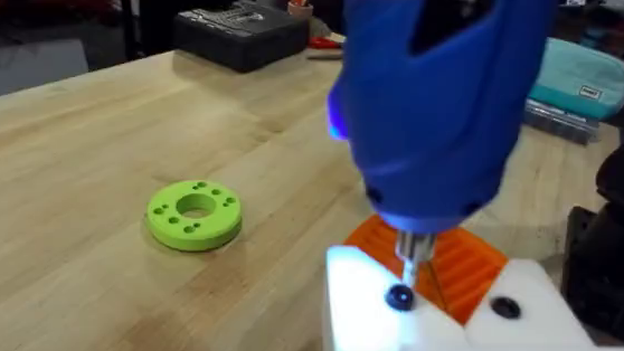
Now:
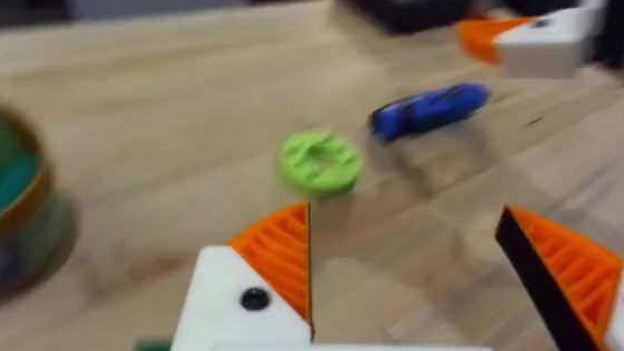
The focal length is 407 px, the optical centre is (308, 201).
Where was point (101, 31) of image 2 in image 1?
out of view
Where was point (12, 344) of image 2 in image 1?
out of view
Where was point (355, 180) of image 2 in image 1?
[240, 219]
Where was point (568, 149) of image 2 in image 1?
hidden
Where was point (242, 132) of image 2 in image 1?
[96, 204]
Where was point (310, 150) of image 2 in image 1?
[182, 201]
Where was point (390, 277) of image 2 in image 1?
[307, 311]
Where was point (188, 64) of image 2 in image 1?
[12, 147]
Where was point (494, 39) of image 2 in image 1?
moved
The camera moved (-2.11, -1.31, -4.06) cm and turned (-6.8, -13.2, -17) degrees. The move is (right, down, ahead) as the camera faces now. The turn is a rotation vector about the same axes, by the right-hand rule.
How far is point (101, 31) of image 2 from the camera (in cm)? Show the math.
In image 1: out of view, so can't triangulate
Depth ≈ 55.2 cm
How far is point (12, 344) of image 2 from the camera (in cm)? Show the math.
In image 1: out of view, so can't triangulate
Depth ≈ 28.6 cm
